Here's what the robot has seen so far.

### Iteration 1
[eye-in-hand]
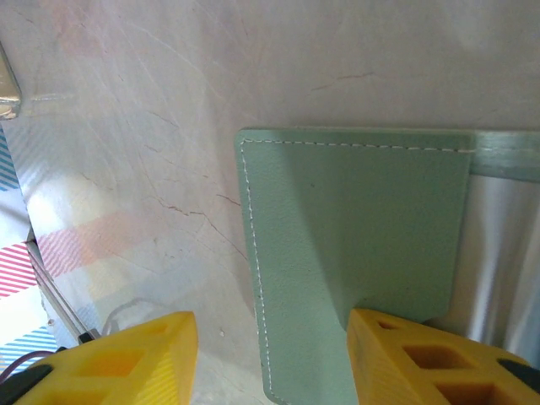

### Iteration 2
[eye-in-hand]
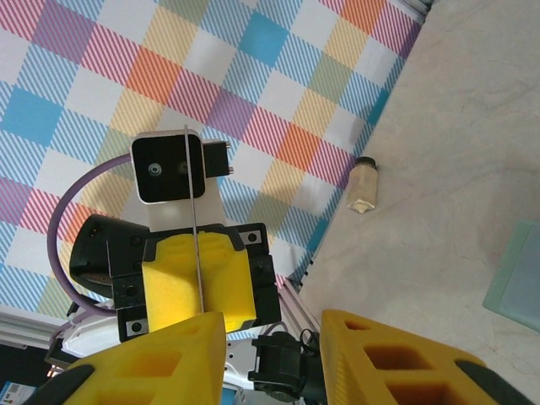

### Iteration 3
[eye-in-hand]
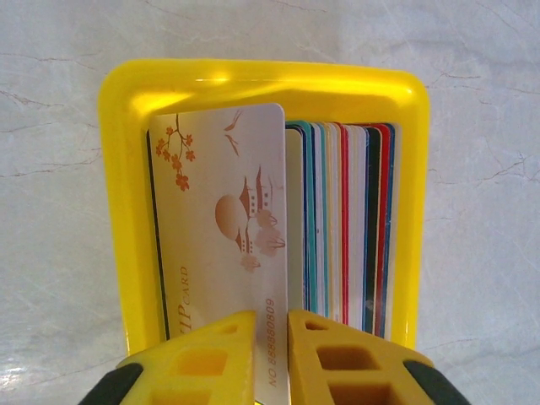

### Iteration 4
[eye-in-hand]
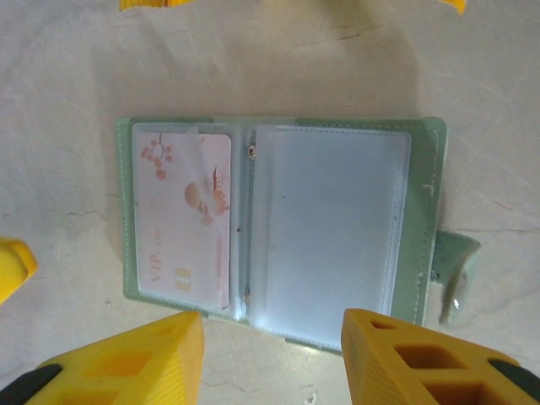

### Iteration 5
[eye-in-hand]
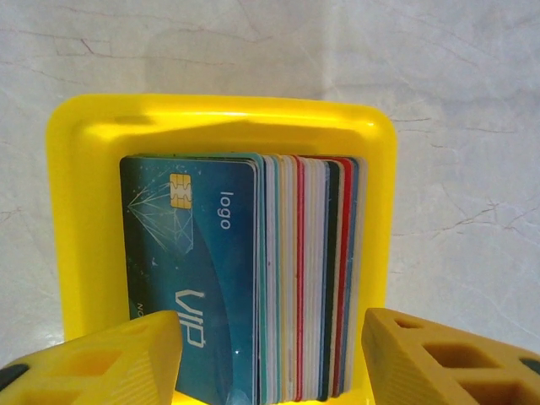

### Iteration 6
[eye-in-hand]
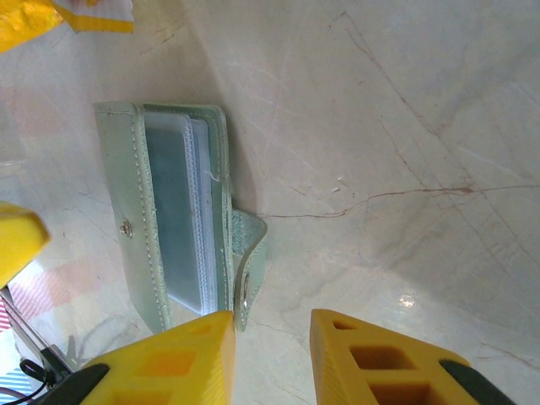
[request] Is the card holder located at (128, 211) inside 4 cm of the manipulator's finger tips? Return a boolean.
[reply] false
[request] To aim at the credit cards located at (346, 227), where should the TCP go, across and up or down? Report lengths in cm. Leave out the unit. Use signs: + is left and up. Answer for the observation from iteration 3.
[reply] -2.6, 1.4
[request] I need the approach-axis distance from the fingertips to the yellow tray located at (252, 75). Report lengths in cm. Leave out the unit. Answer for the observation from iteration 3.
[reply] 6.0
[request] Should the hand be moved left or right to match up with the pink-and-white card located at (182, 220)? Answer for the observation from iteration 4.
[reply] left
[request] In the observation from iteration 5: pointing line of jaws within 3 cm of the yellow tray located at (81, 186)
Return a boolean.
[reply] false
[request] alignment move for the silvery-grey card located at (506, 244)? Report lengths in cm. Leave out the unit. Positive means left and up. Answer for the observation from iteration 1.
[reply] -4.7, 3.6
